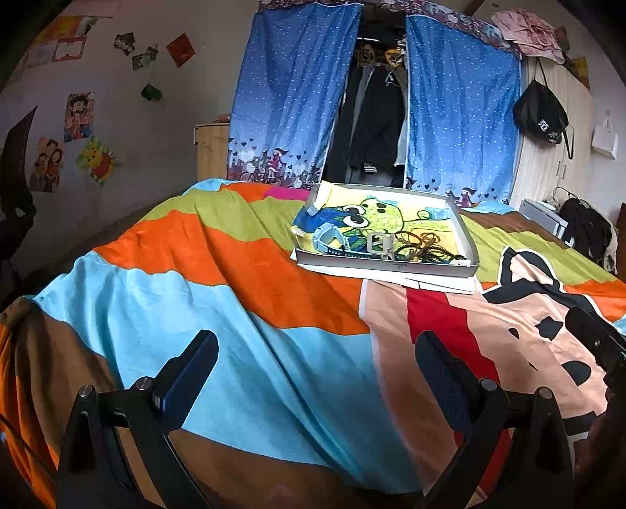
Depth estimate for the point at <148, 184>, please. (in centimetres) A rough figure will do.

174cm

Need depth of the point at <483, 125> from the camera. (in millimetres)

860mm

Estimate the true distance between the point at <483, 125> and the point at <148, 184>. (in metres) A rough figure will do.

2.56m

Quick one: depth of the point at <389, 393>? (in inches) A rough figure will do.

9in

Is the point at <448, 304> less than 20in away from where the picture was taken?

yes

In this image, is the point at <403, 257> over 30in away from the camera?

no

